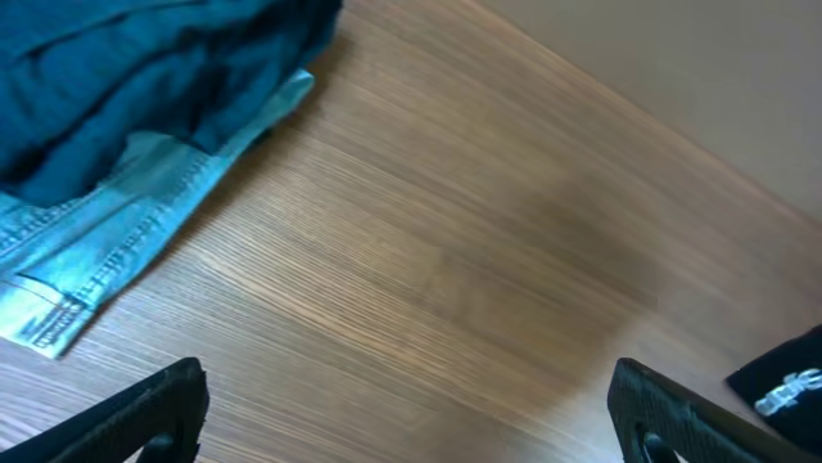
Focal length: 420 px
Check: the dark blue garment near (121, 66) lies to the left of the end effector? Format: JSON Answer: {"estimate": true}
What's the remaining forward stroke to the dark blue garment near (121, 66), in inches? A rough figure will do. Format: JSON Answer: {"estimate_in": 6}
